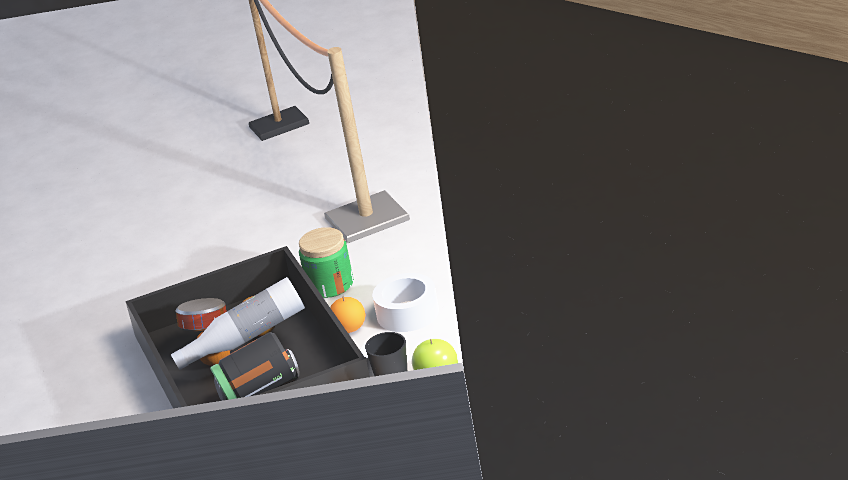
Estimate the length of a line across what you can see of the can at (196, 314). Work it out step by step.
Actual span ≈ 7.6 cm
Opposite edges: (176, 314), (221, 314)
Apparent span = 221 - 176 = 45 px
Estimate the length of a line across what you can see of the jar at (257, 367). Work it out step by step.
Actual span ≈ 11.7 cm
Opposite edges: (221, 388), (285, 352)
Apparent span = √((285 - 221)² + (388 - 352)²) = 73 px
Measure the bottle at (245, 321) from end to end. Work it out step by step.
Actual span ≈ 23.1 cm
Opposite edges: (175, 362), (296, 292)
Apparent span = √((296 - 175)² + (362 - 292)²) = 140 px
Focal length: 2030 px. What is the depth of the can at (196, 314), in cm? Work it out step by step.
Distance = focal length · actual span / apparent span = 2030 · 7.6 / 45 = 342.8 cm
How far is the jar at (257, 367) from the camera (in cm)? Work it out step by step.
Distance = focal length · actual span / apparent span = 2030 · 11.7 / 73 = 325.4 cm
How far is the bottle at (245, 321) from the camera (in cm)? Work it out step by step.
Distance = focal length · actual span / apparent span = 2030 · 23.1 / 140 = 334.9 cm
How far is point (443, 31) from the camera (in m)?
6.472
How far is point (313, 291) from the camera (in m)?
3.453
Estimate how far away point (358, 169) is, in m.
3.694
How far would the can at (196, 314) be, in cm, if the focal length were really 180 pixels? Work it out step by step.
Distance = focal length · actual span / apparent span = 180 · 7.6 / 45 = 30.4 cm
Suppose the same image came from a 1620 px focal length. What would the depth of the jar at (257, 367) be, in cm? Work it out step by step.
Distance = focal length · actual span / apparent span = 1620 · 11.7 / 73 = 259.6 cm
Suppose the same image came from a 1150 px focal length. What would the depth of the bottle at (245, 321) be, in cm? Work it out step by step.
Distance = focal length · actual span / apparent span = 1150 · 23.1 / 140 = 189.8 cm
